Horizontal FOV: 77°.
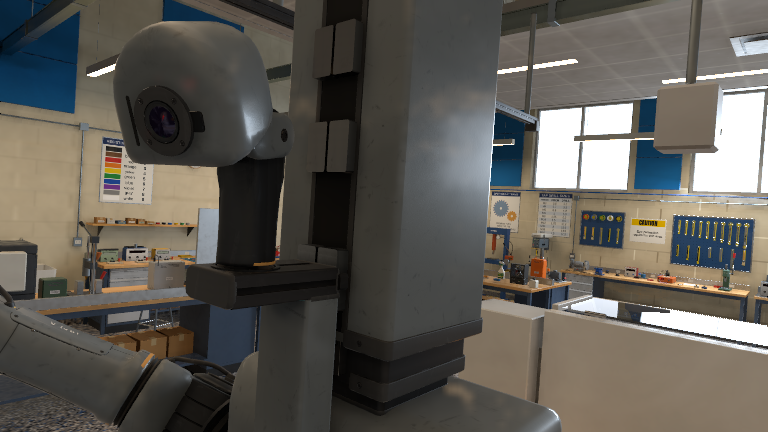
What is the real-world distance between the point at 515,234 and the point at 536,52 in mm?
6163

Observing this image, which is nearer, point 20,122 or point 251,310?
point 251,310

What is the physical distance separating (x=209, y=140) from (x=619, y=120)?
11.81 meters

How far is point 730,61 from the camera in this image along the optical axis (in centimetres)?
509.4

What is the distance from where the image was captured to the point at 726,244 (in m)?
8.26

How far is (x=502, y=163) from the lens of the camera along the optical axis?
11.04m

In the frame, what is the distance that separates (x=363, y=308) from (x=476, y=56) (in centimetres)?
25.6

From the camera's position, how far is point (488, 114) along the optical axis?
479 millimetres

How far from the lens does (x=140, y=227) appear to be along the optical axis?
7187mm

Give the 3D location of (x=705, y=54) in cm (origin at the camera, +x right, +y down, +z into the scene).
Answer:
(329.0, -165.3, 493.9)

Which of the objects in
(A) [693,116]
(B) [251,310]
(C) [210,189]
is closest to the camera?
(A) [693,116]

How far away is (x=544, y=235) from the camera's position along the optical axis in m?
9.83

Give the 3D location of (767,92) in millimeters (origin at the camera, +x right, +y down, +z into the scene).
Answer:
(6409, -2064, 8066)

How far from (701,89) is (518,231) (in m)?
9.90

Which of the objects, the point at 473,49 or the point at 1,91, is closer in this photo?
the point at 473,49

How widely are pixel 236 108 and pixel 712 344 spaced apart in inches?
71.03

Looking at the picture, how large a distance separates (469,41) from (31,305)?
172.70 inches

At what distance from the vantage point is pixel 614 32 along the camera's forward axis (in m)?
4.53

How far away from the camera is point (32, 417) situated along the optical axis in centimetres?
389.6

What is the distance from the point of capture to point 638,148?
917.9cm

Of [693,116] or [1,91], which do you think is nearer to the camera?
[693,116]

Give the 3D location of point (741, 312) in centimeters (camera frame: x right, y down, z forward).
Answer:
(558.3, 150.7, 753.7)

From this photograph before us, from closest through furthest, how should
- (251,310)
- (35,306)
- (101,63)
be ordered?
(35,306) → (251,310) → (101,63)
